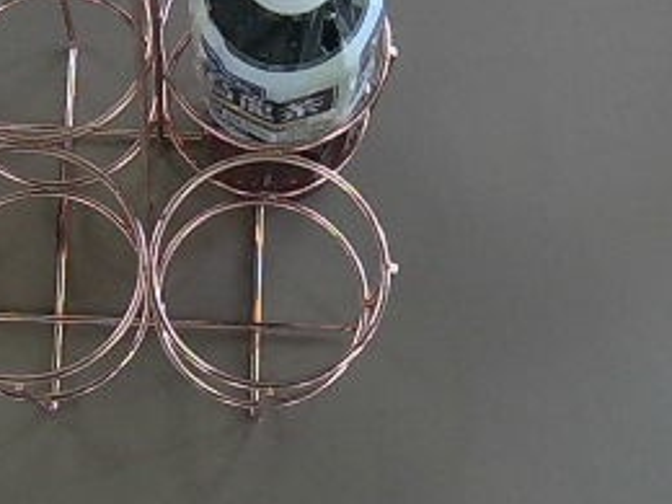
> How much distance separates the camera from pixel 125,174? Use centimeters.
about 54.9 centimeters
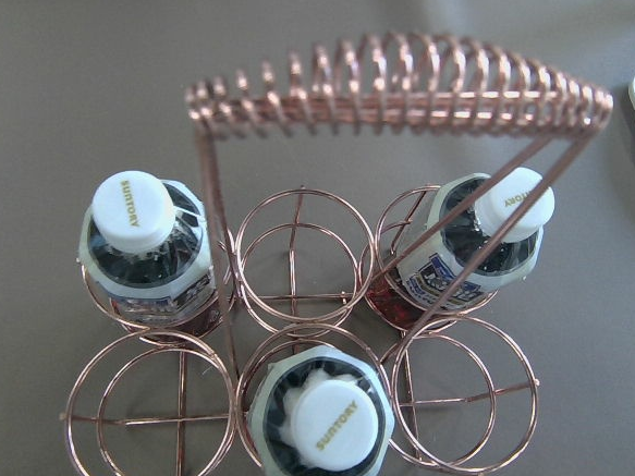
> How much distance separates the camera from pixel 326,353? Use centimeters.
about 22.4 centimeters
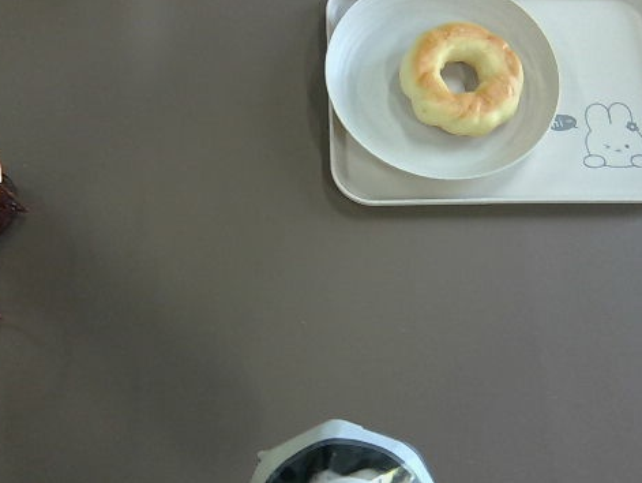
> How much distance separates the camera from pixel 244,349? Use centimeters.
about 45.2 centimeters
